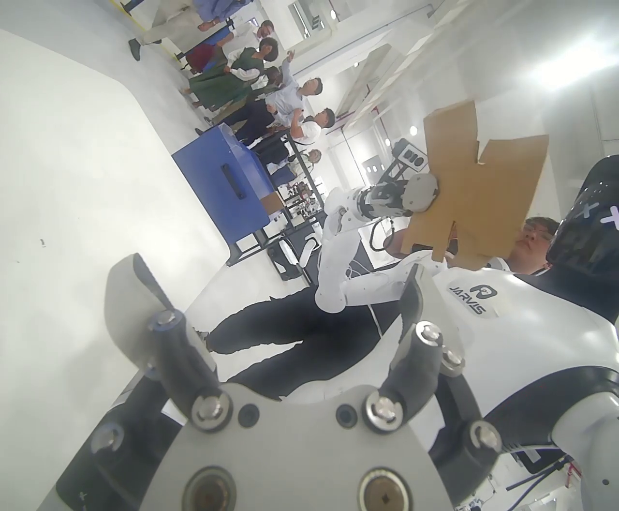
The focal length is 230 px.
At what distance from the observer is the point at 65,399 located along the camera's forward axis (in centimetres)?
22.5

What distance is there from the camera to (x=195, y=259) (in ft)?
1.932

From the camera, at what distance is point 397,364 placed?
0.073m

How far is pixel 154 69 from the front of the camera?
2.607 m

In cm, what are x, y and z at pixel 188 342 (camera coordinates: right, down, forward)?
(-3.7, 2.9, 7.5)

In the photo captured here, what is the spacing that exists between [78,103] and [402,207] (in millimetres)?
667

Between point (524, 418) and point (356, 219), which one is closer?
point (524, 418)

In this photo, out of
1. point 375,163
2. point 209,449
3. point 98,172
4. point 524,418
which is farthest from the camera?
point 375,163

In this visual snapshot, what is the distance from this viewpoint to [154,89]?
2371 millimetres

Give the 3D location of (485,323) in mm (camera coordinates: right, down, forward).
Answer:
(256, 94, 309)

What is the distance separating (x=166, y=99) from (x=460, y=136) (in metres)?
3.288

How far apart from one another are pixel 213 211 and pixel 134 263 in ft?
2.891

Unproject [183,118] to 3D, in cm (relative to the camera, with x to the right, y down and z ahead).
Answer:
(-144.9, -168.8, 278.5)

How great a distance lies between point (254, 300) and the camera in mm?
2450

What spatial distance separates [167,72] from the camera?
3.003 m

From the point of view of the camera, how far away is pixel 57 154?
349 mm

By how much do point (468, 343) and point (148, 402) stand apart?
1.227 ft

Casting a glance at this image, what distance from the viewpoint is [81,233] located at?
33.4cm

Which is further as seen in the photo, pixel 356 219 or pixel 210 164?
pixel 210 164

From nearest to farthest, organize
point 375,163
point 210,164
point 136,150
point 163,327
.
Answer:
1. point 163,327
2. point 136,150
3. point 210,164
4. point 375,163

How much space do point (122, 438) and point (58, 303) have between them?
31.9cm

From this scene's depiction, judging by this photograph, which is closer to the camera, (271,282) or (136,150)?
(136,150)

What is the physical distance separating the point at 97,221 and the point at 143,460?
17.45 inches
